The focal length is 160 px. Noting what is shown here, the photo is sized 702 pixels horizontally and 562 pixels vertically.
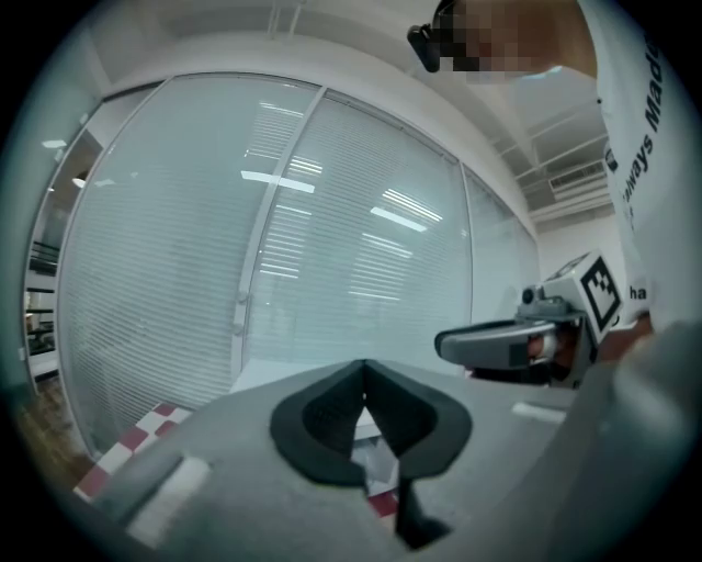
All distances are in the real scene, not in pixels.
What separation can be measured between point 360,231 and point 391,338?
0.468 meters

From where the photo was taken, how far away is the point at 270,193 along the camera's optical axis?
1.742 feet

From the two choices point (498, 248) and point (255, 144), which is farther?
point (498, 248)

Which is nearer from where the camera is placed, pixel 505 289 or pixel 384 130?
pixel 384 130

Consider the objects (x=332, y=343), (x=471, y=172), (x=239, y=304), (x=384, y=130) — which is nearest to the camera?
(x=239, y=304)

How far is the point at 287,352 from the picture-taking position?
0.504 m

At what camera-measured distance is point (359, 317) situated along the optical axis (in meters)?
0.622

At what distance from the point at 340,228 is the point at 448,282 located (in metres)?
0.656

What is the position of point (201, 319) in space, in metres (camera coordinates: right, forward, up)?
(-0.486, 0.411, -0.129)

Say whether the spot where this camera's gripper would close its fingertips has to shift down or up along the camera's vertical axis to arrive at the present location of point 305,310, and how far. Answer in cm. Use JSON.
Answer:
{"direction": "down", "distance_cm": 5.0}

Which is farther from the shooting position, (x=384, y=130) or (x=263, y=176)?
(x=384, y=130)

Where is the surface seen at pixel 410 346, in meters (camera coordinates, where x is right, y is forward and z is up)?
(0.262, 0.706, -0.305)

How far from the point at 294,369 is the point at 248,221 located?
1.677ft

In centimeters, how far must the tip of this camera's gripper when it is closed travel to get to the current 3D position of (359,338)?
53.1

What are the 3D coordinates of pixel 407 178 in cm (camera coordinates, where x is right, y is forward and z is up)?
(30.4, 82.5, 57.3)

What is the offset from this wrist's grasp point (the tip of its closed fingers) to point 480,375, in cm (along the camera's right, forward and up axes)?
(12.0, 1.9, -4.4)

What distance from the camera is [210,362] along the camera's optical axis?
0.403 m

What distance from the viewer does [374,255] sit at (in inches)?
26.73

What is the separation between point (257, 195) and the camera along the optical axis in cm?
51.5

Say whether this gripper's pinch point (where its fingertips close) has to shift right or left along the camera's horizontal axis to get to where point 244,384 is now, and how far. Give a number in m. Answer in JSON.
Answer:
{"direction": "left", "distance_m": 0.259}

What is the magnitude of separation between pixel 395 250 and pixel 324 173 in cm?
45.9

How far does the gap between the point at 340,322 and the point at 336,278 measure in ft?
0.531

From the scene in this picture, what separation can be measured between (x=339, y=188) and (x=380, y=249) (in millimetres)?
317

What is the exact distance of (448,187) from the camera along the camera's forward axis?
0.986m

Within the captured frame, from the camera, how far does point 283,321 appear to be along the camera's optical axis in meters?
0.514

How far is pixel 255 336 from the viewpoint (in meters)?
0.471

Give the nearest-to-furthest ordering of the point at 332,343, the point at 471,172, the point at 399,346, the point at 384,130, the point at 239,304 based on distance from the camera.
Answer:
the point at 239,304 → the point at 332,343 → the point at 399,346 → the point at 384,130 → the point at 471,172
